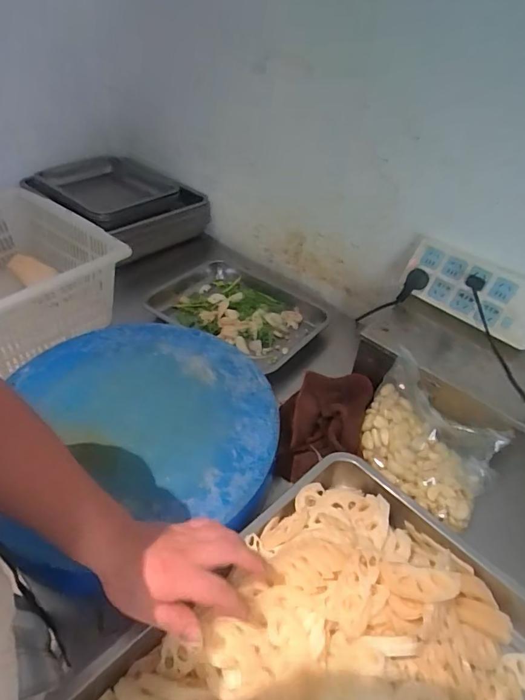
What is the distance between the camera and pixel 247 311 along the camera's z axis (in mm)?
913

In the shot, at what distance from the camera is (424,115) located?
65.0 cm

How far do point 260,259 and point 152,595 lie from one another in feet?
2.943

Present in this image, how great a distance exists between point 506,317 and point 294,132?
50.7 cm

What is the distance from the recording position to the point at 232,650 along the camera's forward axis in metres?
0.420

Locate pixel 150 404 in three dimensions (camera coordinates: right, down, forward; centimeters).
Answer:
(-17.3, 8.4, 65.6)

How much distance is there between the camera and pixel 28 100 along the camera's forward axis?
109.5 centimetres

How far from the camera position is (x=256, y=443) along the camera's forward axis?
0.595 meters

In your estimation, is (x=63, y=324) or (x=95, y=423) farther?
(x=63, y=324)

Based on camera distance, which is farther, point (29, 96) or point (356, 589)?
point (29, 96)

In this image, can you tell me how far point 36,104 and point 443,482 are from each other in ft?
4.181

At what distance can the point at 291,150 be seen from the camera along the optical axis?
873mm

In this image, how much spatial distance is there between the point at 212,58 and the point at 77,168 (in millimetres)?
793

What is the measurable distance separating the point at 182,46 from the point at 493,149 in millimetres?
519

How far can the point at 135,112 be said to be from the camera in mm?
1009

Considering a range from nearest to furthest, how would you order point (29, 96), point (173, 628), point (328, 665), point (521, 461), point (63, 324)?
point (173, 628) → point (328, 665) → point (521, 461) → point (63, 324) → point (29, 96)

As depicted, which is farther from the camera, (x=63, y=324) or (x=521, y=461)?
(x=63, y=324)

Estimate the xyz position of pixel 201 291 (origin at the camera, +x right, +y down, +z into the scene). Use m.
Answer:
(-0.145, -0.141, 1.017)

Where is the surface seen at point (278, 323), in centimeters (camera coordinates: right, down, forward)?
(3.4, -5.6, 90.8)

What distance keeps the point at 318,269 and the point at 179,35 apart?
530 millimetres

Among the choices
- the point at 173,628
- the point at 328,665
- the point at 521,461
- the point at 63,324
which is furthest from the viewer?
the point at 63,324

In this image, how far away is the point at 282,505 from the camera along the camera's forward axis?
57.3 cm

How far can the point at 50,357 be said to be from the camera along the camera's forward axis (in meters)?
0.705
